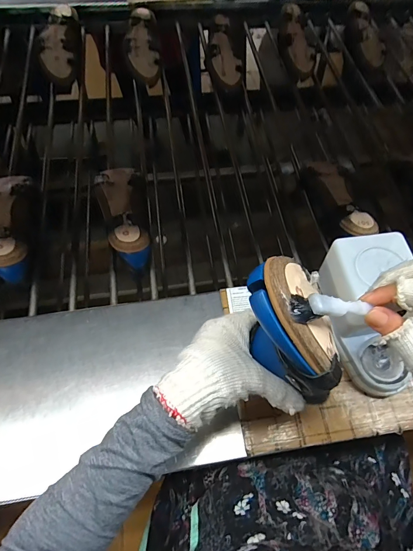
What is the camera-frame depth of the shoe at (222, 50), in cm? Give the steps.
Opposite edges: (226, 16), (223, 94)
True size parallel to the image plane ~ 20.0 cm
Size in pixels = sqrt((226 - 223)**2 + (94 - 16)**2) = 78 px
Focal length ~ 340 px
Distance from the camera = focal length * true size / size in pixels = 340 * 20.0 / 78 = 87.2 cm
